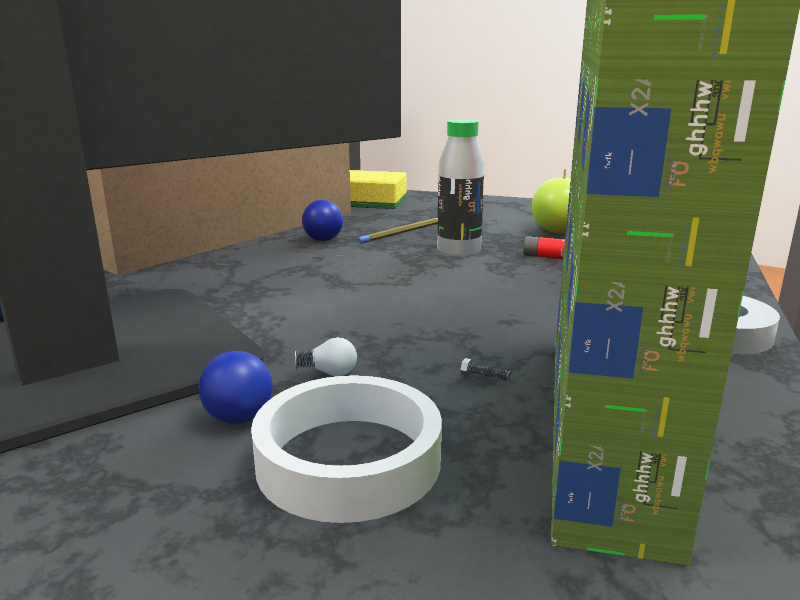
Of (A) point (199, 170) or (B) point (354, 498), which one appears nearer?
(B) point (354, 498)

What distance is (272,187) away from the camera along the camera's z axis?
0.72 m

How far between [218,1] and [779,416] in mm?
417

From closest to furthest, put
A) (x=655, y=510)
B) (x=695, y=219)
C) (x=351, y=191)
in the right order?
(x=695, y=219), (x=655, y=510), (x=351, y=191)

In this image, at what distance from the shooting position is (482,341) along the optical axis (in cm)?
47.4

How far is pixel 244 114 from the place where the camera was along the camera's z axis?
45.3 centimetres

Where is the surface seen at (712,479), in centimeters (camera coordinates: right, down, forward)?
(15.2, 8.7, 32.7)

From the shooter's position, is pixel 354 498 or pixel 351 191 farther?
pixel 351 191

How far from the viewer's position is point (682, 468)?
0.845 feet

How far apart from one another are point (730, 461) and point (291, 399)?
0.745 feet

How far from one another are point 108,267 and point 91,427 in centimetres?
28.0

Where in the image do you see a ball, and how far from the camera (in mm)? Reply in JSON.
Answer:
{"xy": [322, 220], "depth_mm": 680}

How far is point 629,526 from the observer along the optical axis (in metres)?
0.27

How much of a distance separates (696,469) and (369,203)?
63.0 cm

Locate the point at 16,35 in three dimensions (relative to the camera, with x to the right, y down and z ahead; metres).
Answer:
(-0.196, -0.135, 0.343)

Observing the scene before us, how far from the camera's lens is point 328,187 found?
0.78m

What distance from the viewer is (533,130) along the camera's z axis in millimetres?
3106

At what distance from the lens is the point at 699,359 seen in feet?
0.79
